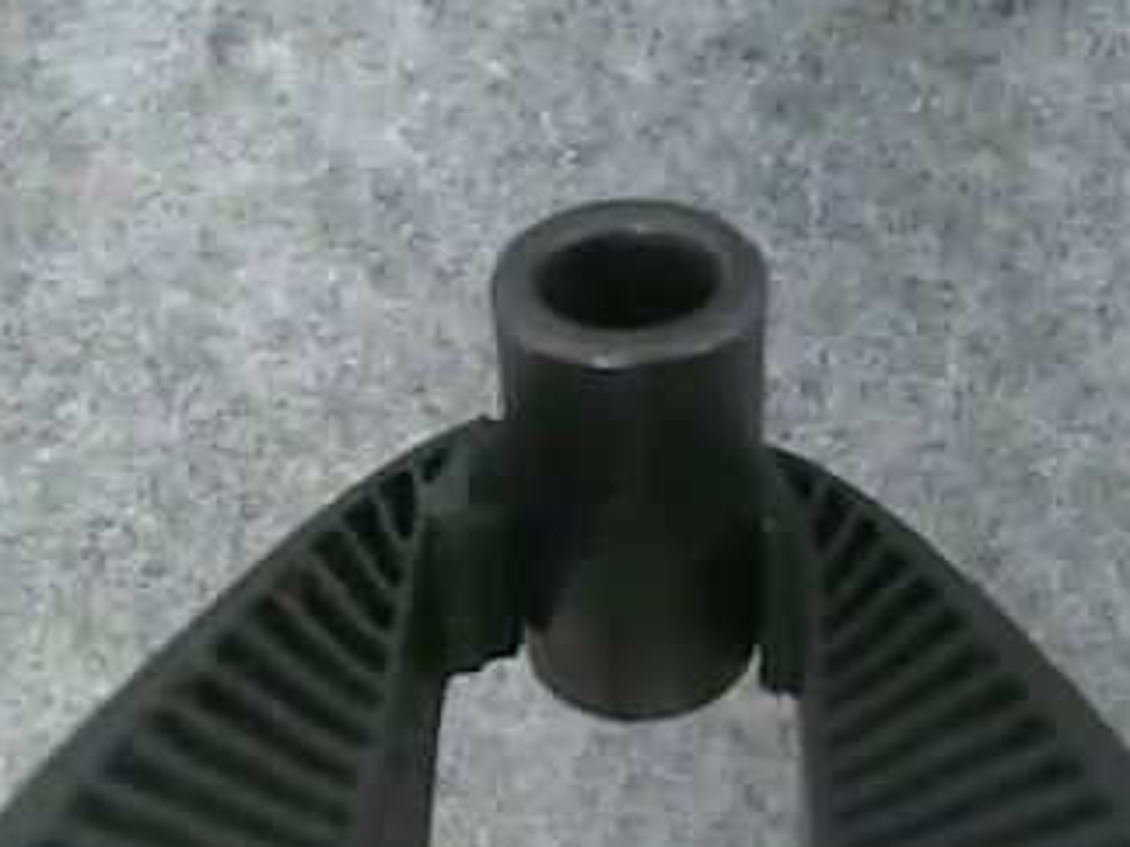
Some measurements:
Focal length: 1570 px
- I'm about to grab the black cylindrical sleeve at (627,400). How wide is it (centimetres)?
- approx. 1.9 centimetres
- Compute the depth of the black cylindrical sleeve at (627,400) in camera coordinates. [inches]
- approx. 4.3 inches
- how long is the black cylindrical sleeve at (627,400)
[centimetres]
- approx. 4.2 centimetres
